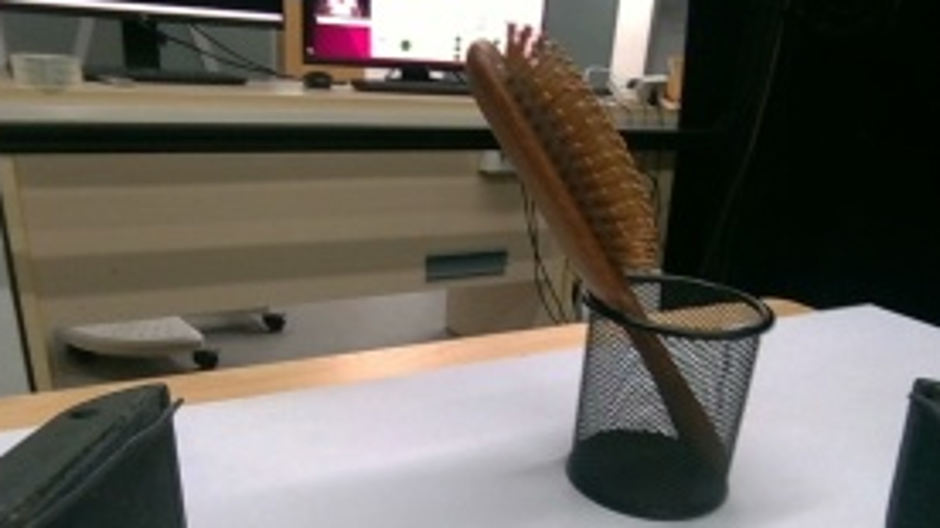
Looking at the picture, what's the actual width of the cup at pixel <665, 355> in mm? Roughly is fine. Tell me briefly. I'd put it at 73 millimeters.
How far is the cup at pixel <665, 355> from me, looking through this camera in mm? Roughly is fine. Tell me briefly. 321 millimeters, roughly.
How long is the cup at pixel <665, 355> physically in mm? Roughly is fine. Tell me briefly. Roughly 125 millimeters at its longest.
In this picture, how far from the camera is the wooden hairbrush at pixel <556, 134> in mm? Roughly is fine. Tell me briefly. Around 299 millimeters.
